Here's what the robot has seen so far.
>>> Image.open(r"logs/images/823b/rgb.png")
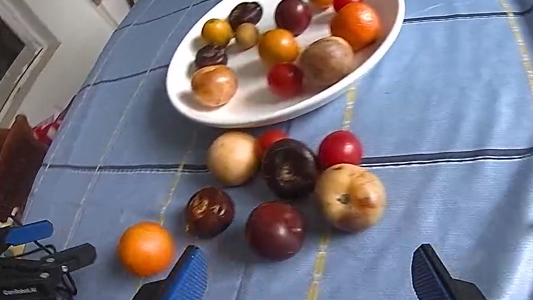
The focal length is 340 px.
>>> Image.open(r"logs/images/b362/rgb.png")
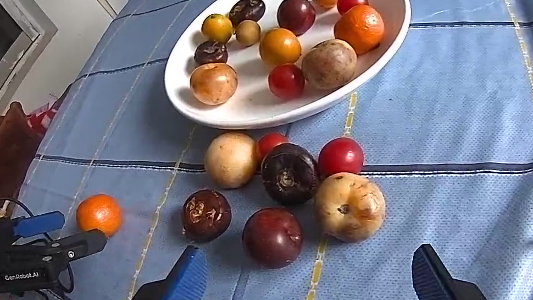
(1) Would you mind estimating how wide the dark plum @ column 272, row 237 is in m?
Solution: 0.037 m
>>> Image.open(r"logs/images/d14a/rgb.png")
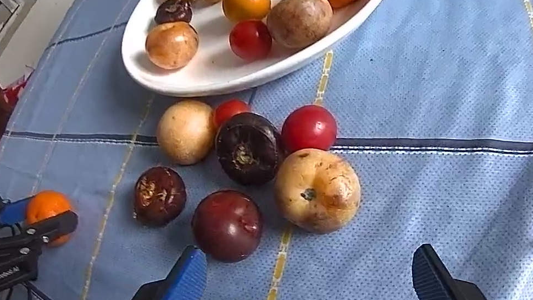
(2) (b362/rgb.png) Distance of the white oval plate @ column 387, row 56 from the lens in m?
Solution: 0.246 m
